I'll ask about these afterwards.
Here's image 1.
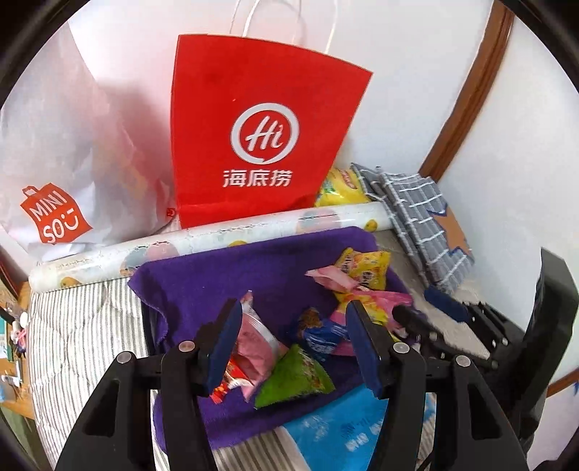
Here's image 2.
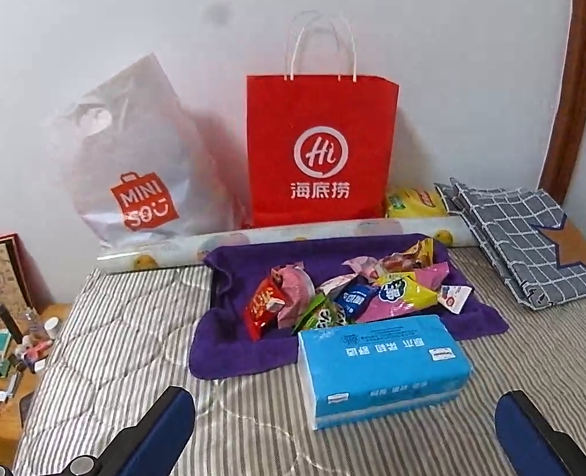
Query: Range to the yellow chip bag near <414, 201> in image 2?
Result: 65.8 centimetres
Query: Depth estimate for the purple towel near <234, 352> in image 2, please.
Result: 35.9 centimetres
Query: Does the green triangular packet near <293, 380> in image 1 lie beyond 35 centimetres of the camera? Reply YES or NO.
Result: NO
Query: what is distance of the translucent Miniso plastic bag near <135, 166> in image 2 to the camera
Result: 48.4 centimetres
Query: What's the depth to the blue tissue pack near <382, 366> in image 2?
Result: 30.0 centimetres
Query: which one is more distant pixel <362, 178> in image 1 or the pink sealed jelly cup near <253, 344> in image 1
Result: Pixel <362, 178> in image 1
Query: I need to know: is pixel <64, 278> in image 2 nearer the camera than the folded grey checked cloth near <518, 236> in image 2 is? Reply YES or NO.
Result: NO
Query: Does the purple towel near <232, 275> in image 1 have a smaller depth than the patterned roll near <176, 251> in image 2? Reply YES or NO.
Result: YES
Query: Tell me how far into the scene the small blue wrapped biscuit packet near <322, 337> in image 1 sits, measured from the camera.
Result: 22.5 centimetres
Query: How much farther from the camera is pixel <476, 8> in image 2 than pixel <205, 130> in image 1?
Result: 31.6 centimetres
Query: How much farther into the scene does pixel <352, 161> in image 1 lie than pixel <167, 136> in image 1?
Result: 21.9 centimetres
